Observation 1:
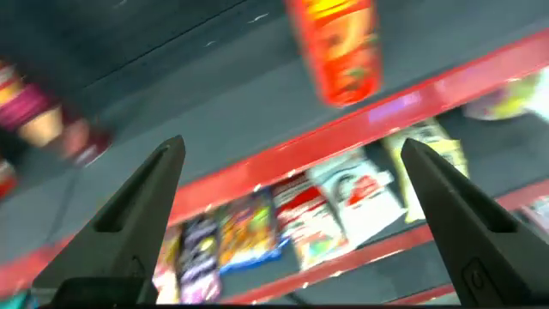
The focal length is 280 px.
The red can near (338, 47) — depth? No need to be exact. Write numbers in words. Twenty-six centimetres.
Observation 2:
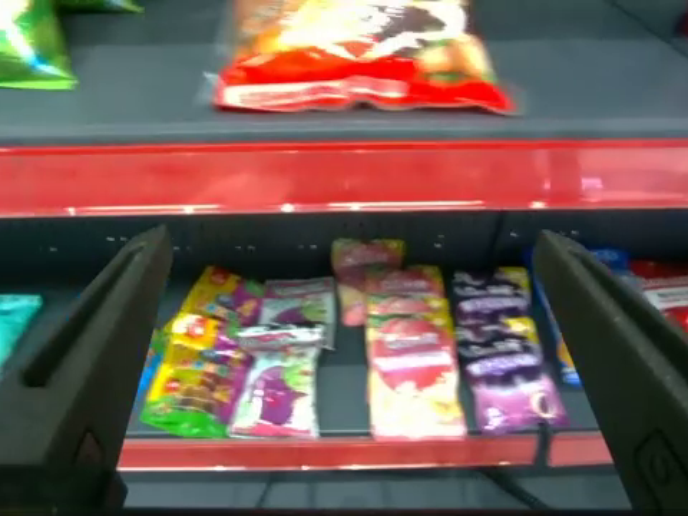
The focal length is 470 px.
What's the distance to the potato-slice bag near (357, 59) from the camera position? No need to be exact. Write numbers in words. Twenty-eight centimetres.
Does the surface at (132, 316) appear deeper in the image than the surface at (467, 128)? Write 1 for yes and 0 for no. 0
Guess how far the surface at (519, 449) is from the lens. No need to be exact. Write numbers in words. Fifty-eight centimetres.
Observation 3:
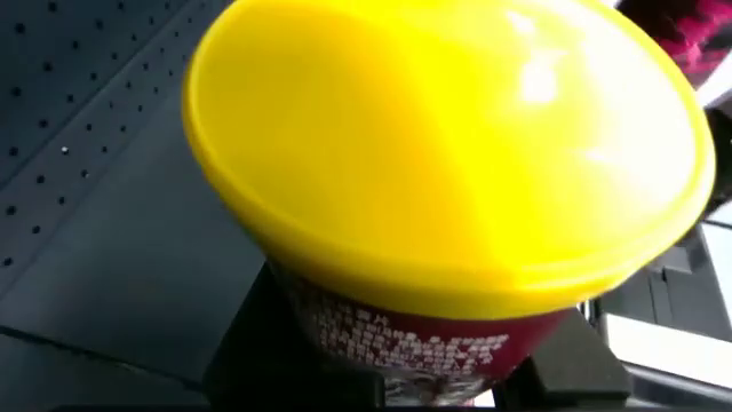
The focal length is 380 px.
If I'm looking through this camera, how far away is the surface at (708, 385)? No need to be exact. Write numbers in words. Forty centimetres.
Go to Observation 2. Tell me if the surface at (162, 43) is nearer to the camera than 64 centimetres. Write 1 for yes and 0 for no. 1
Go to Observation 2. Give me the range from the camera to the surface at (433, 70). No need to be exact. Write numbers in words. Twenty-eight centimetres.
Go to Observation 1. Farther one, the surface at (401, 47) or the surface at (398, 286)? The surface at (398, 286).
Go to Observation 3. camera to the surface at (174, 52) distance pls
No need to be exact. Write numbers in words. Thirty-six centimetres.
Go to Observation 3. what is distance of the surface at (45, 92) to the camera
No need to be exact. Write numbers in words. Twenty-four centimetres.
